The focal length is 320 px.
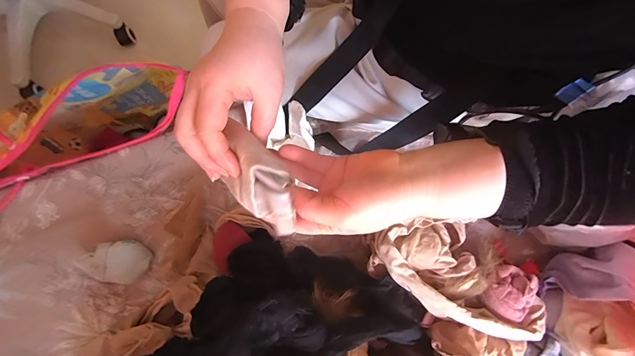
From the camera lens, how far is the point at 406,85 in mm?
383

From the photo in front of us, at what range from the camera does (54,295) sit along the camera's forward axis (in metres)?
0.457

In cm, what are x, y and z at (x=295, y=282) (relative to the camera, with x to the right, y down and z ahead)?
(-2.7, 13.1, 39.9)

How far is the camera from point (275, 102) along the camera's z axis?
0.264 m

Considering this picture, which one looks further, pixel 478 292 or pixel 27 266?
pixel 27 266

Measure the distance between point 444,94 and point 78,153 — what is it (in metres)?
0.992

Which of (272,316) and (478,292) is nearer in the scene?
(272,316)

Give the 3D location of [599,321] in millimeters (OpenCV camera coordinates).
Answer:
(349, 177, 389)

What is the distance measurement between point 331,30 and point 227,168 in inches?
9.78

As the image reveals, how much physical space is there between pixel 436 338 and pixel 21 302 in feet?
1.837

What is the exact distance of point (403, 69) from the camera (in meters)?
0.374

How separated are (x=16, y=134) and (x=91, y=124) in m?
0.357

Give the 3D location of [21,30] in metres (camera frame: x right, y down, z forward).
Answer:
(-0.829, -0.416, 0.906)

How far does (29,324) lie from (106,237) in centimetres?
15.4

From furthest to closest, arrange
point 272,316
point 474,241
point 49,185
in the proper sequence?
point 49,185 → point 474,241 → point 272,316

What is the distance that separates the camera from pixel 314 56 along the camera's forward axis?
1.325 ft

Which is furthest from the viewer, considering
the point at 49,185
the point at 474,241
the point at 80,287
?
the point at 49,185

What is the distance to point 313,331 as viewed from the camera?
0.995 feet

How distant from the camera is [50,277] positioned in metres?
0.460

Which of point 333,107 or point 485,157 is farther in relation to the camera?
point 333,107

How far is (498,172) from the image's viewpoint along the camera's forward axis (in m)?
0.226

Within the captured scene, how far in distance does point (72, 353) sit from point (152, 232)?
189mm

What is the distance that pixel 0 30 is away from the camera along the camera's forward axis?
1.028 metres
